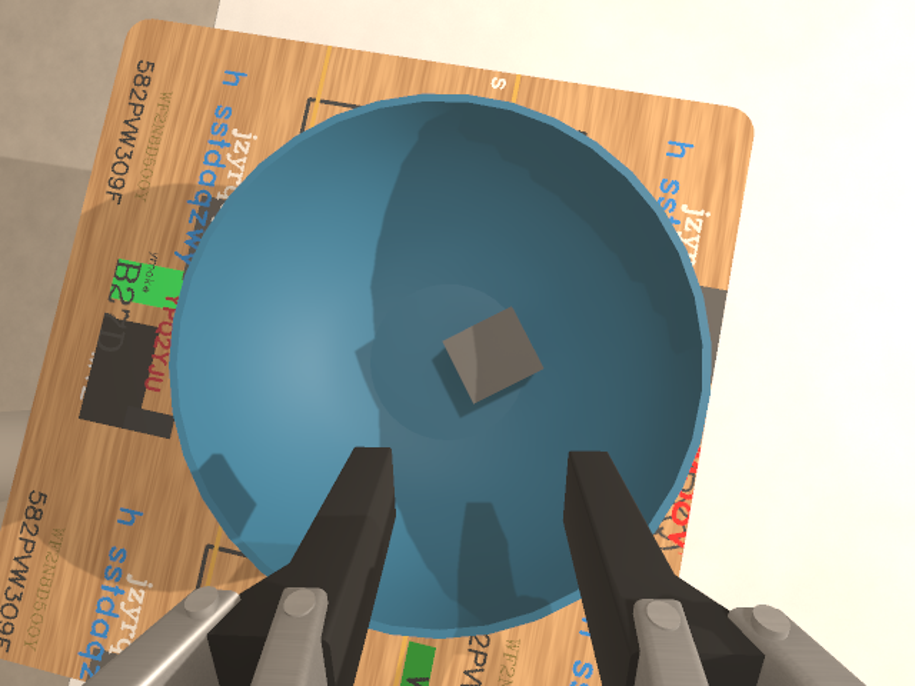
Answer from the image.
* **tool tip to the bowl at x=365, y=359 along axis (centimeters):** 12.1
* **the block depth along approach from the jaw tips (centimeters):** 9.6
* **required fingertip move to reach point x=167, y=76 (centimeters):** left 17.6, then up 12.5, then forward 19.1
* **remaining stroke from the fingertips to point x=395, y=46 (centimeters):** 19.8
* **L/R of the bowl w.r.t. gripper:** left
* **point x=395, y=46 lateral side relative to the gripper:** left
